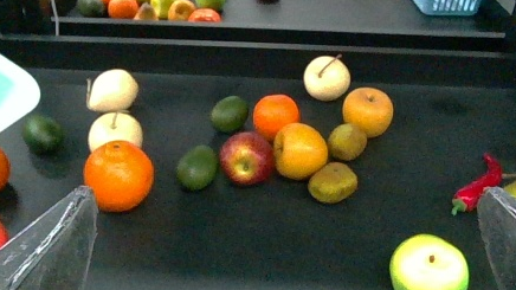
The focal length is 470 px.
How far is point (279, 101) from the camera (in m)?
0.823
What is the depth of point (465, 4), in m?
1.331
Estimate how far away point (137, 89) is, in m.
0.924
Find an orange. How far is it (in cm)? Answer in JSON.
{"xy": [117, 171], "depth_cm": 64.4}
